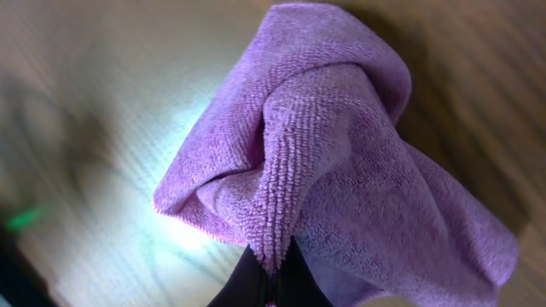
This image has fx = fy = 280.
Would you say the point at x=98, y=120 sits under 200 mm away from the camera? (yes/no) no
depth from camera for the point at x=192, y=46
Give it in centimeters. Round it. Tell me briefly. The estimated depth of the point at x=192, y=46 from the camera is 21 cm.
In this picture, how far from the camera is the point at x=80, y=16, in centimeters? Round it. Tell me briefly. The point at x=80, y=16 lies at roughly 23 cm from the camera.
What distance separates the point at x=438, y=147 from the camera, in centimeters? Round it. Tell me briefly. Seen from the camera, the point at x=438, y=147 lies at a depth of 18 cm.
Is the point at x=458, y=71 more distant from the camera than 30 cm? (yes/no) no
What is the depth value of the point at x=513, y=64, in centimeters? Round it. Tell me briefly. In this image, the depth of the point at x=513, y=64 is roughly 16 cm.
